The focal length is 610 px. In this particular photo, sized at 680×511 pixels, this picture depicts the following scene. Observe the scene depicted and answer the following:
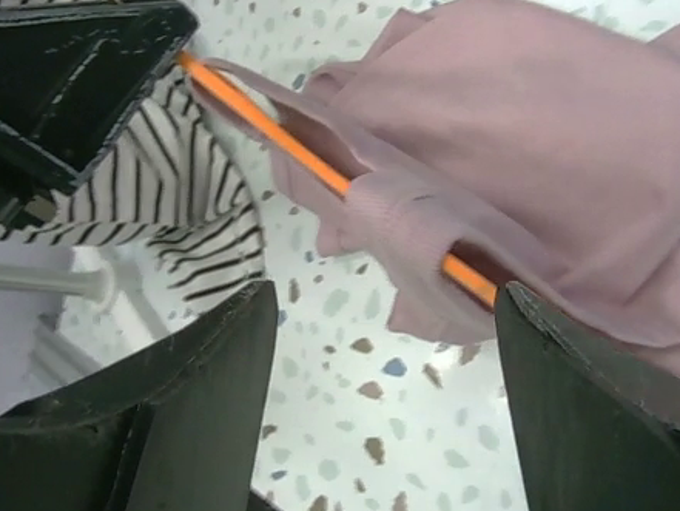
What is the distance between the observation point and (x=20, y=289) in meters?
0.58

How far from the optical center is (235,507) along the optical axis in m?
0.12

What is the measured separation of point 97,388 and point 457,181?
11.21 inches

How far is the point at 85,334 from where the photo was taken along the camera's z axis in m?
0.72

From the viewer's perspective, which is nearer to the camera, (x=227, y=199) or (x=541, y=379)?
(x=541, y=379)

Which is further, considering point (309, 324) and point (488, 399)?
point (309, 324)

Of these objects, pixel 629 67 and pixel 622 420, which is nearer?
pixel 622 420

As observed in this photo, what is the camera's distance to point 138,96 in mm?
242

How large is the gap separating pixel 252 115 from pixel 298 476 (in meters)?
0.30

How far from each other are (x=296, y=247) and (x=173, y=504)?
1.327 feet

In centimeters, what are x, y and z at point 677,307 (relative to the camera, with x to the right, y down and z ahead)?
(15.4, 2.4, 26.6)

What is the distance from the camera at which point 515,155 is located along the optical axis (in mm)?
321

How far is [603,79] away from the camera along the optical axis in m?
0.30

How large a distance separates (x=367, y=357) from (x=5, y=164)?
0.27 meters

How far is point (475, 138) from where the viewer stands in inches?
13.30

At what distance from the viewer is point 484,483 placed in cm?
35.6

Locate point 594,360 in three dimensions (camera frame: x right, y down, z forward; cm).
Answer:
(3.9, 1.6, 9.2)
